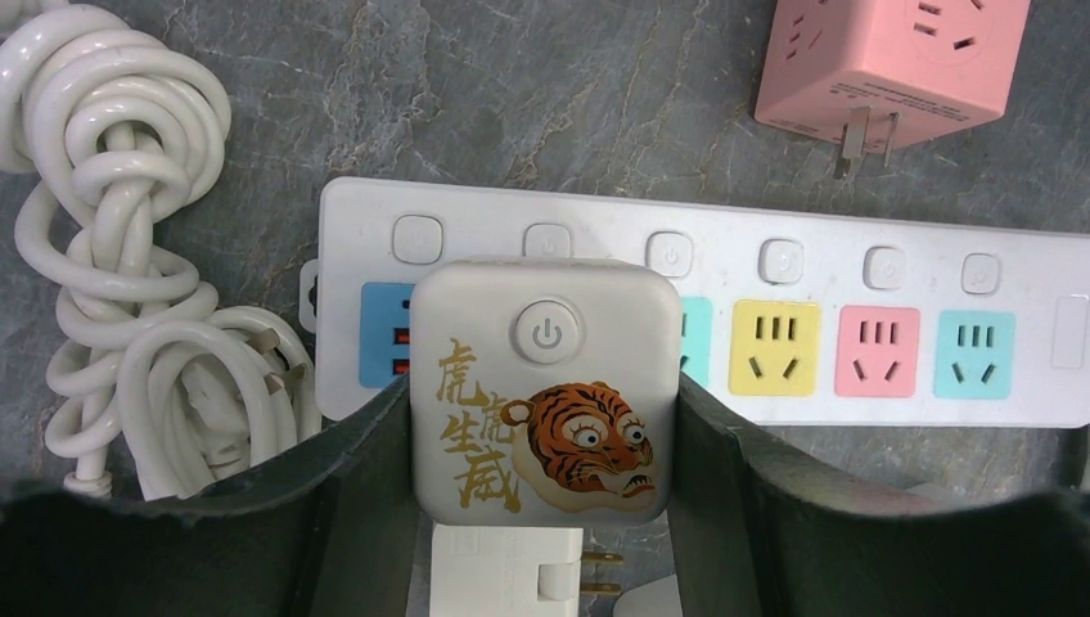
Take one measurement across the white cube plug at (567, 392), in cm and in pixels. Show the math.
Real size ≈ 5.5 cm
Opposite edges: (410, 390), (676, 395)
Size in pixels = √((676 - 410)² + (395 - 390)²) = 266 px
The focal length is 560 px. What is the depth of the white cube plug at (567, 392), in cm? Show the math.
Distance = focal length × real size / size in pixels = 560 × 5.5 / 266 = 11.6 cm
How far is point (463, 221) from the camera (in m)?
0.178
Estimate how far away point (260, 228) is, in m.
0.198
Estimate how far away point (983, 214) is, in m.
0.243
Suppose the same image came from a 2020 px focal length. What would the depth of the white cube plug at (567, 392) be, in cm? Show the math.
Distance = focal length × real size / size in pixels = 2020 × 5.5 / 266 = 41.8 cm
